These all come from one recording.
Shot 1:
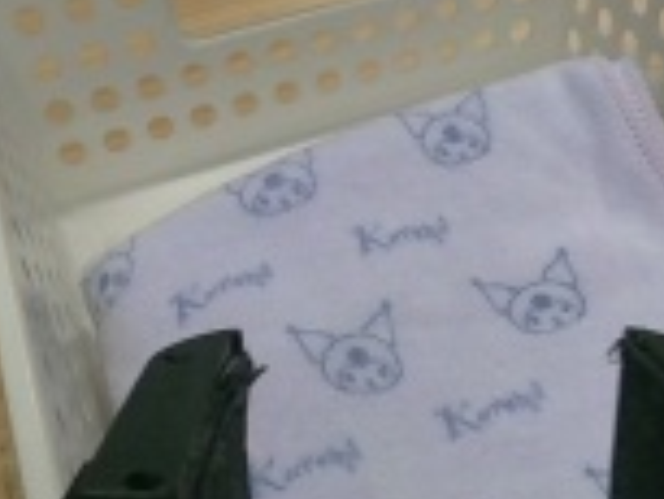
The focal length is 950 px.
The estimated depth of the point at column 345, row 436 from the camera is 215 mm.
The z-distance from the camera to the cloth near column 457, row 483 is 210 mm.
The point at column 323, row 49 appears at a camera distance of 327 mm.
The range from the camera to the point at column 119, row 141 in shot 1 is 318 mm.
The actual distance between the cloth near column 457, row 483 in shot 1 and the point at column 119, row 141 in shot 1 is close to 171 mm.
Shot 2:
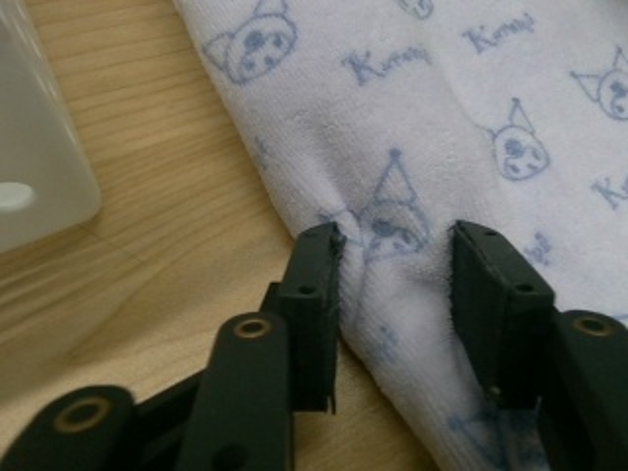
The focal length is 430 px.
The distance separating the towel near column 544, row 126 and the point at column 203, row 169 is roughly 100 mm.
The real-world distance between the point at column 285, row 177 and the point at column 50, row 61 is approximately 94 mm.
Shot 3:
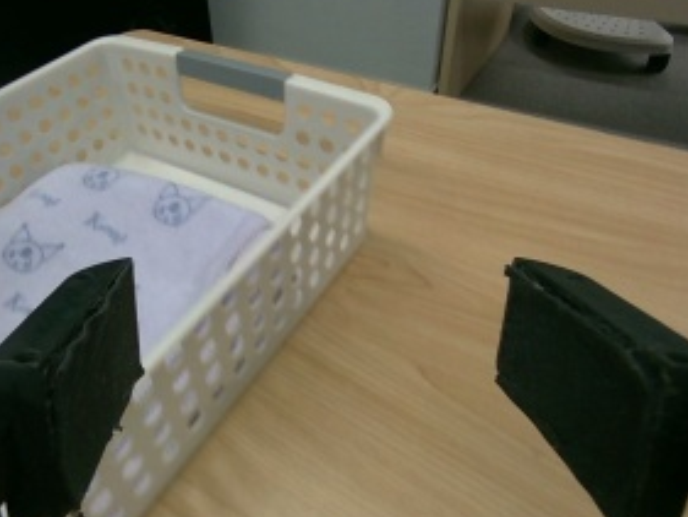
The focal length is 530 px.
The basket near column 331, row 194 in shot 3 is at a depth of 229 mm.
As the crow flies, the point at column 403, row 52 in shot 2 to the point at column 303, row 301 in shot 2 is 67 mm.
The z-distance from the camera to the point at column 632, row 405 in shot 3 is 71 mm.
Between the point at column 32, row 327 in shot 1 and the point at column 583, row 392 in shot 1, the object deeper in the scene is the point at column 583, row 392 in shot 1.
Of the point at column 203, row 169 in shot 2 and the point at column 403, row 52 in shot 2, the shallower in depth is the point at column 403, row 52 in shot 2.
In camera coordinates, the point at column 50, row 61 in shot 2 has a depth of 138 mm.
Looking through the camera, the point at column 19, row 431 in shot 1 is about 162 mm away.
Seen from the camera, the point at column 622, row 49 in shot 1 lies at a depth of 319 mm.
